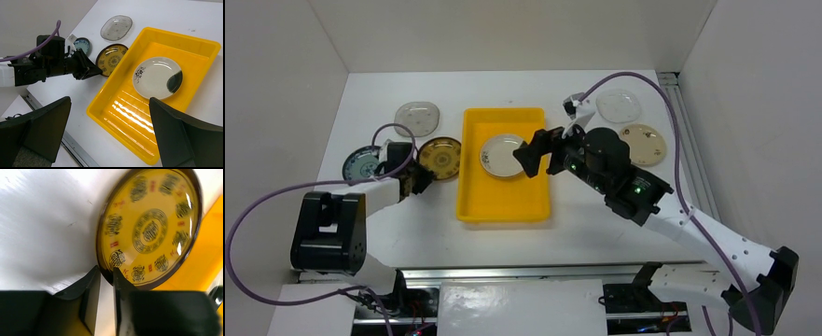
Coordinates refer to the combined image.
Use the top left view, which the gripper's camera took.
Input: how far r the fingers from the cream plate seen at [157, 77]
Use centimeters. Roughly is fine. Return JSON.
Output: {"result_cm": 33}
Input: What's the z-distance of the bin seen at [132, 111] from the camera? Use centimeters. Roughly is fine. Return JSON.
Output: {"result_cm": 44}
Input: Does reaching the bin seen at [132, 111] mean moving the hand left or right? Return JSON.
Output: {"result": "right"}
